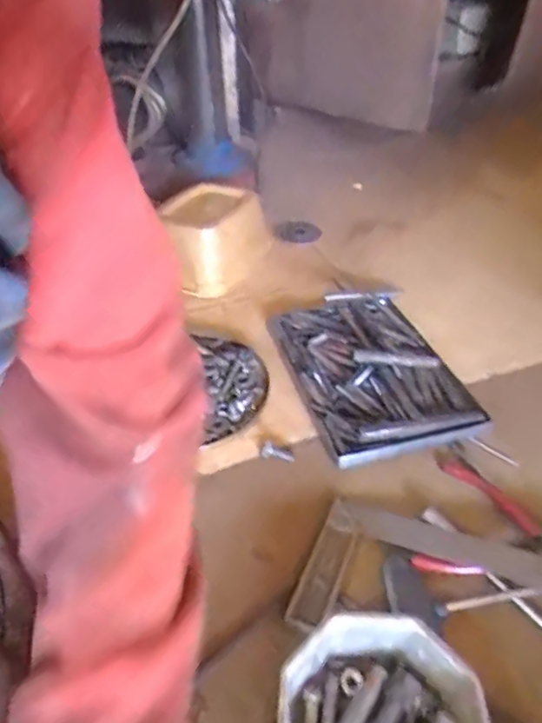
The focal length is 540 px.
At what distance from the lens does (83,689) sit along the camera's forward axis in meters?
0.247

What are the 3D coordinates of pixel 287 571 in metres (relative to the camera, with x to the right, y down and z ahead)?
(0.013, 0.174, 0.450)

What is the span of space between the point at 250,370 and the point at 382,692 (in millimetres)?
339

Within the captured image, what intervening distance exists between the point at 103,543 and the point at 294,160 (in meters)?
1.049

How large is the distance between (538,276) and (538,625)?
3.089ft

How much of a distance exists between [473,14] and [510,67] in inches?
6.56

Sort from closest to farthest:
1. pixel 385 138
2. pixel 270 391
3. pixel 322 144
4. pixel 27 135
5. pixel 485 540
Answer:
pixel 27 135 → pixel 485 540 → pixel 270 391 → pixel 385 138 → pixel 322 144

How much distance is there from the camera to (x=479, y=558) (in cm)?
43.4

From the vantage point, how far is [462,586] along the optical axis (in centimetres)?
42.6

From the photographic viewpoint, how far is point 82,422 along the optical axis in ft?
0.904

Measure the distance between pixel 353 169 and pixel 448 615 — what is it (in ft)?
2.707

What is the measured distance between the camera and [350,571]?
44.4 centimetres

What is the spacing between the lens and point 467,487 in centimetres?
49.3

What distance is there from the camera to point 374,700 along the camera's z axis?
14.24 inches

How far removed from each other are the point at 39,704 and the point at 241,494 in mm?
270

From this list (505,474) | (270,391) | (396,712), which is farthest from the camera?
(270,391)

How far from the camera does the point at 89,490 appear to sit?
0.900 feet

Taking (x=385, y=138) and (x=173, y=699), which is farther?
(x=385, y=138)

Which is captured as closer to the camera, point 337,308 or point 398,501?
point 398,501

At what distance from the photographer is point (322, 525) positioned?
1.546 ft

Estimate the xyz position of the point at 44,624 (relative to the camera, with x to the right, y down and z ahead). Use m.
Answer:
(-0.114, 0.133, 0.274)

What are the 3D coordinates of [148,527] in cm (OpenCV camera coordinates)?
(-6.3, 8.5, 27.7)

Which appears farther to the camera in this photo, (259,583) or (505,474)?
(505,474)
